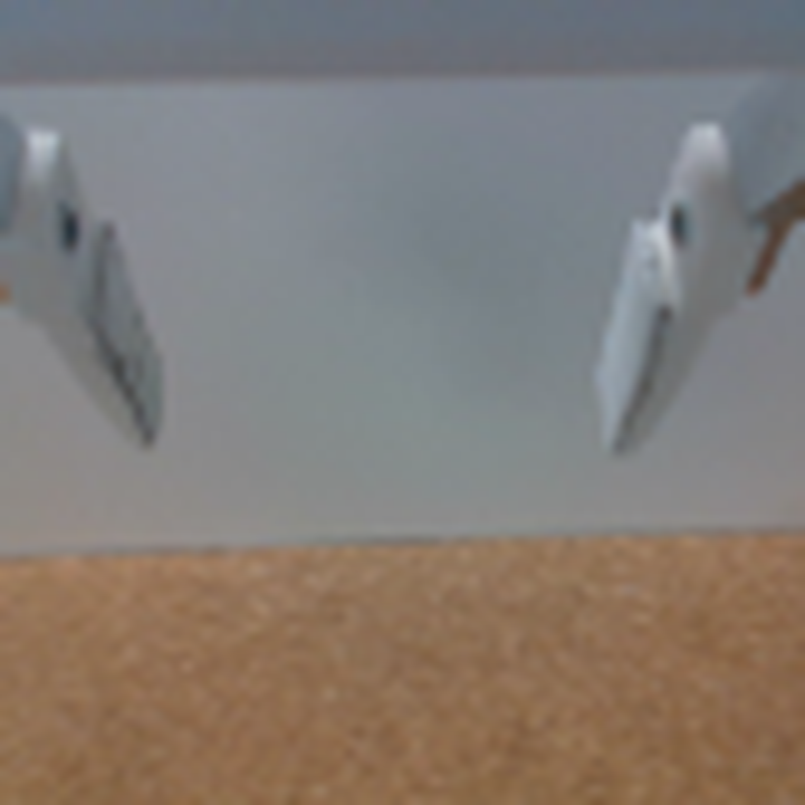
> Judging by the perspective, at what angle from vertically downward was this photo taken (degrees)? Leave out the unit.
54
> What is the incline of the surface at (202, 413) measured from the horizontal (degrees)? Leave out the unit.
86
